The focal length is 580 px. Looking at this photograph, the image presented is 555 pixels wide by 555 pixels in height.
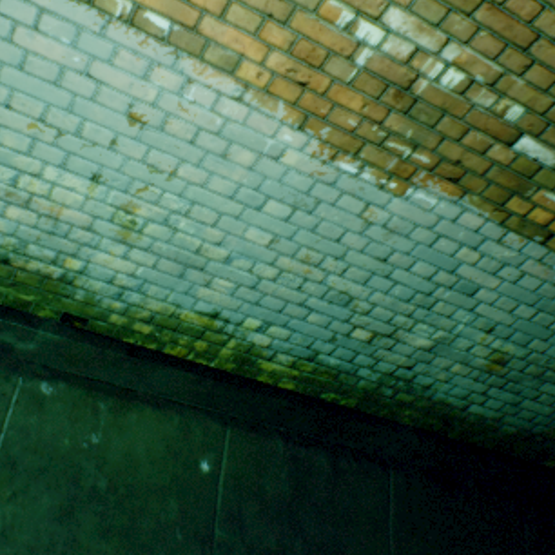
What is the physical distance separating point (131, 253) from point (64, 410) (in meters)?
0.95

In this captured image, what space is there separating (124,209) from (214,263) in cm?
57

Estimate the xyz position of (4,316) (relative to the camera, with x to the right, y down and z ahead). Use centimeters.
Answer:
(-142, 19, 291)

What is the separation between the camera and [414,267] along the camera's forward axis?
325 centimetres

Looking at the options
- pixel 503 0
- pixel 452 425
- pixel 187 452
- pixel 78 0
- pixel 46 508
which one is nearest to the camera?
pixel 78 0

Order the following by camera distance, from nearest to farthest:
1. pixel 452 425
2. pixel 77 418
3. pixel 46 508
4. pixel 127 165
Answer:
1. pixel 127 165
2. pixel 46 508
3. pixel 77 418
4. pixel 452 425

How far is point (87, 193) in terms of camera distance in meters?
2.59

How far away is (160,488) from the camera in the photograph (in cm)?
329

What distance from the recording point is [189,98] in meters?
2.36

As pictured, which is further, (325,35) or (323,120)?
(323,120)

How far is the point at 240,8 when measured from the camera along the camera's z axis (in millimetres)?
2119

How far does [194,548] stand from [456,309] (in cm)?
195

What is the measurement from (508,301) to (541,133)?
113cm

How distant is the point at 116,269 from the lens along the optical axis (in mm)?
2925

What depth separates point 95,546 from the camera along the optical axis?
2.98m

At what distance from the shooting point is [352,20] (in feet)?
7.30

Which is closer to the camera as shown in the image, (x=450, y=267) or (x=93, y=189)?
(x=93, y=189)

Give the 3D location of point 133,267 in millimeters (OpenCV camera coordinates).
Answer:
(-750, -64, 2933)

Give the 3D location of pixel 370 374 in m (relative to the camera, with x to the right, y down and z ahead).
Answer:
(0.56, 0.57, 3.82)

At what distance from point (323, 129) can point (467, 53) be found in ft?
2.15

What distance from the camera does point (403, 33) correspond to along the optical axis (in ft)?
7.52

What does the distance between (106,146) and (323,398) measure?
2234 mm
